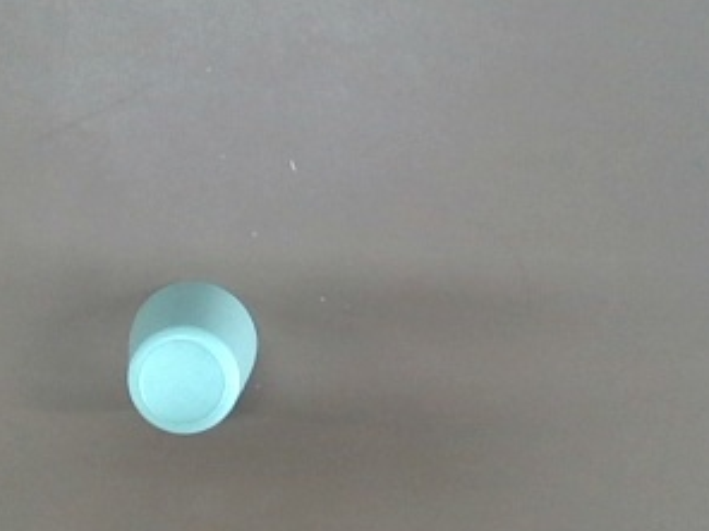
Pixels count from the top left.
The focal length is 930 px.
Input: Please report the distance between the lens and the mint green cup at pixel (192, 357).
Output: About 45.5 centimeters from the camera.
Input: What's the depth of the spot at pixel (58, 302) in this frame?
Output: Depth: 53.0 centimeters.
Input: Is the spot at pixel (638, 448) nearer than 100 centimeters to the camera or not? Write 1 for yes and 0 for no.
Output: 1
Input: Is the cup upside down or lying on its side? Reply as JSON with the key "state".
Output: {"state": "upside down"}
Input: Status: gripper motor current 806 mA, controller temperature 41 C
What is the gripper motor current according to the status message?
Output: 806 mA
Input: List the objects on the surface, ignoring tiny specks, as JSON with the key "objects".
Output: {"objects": ["cup"]}
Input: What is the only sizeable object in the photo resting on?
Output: a plain grey-brown surface
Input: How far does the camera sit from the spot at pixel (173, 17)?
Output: Close to 51.3 centimeters.
